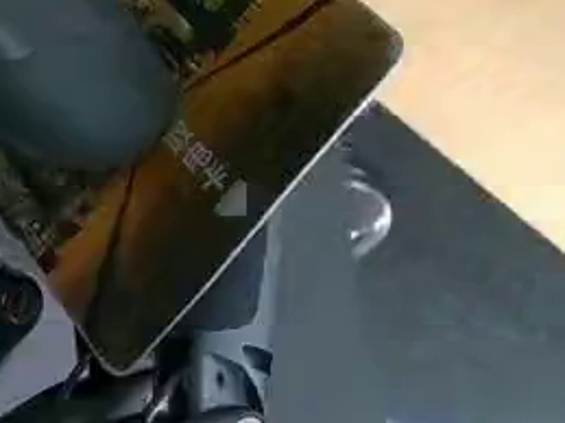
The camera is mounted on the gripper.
The nearer to the camera, of the point at x=470, y=206 and the point at x=546, y=352, is the point at x=470, y=206.
The distance from the point at x=559, y=312 to the point at x=470, y=206 is 0.55 m.
For the point at x=559, y=312 versus the point at x=398, y=175, the deeper object is the point at x=559, y=312.
In camera coordinates, the point at x=306, y=402 has a depth of 1.09 m.
As the crow flies, the point at x=546, y=352 to the point at x=306, y=402 is 1.48 m.
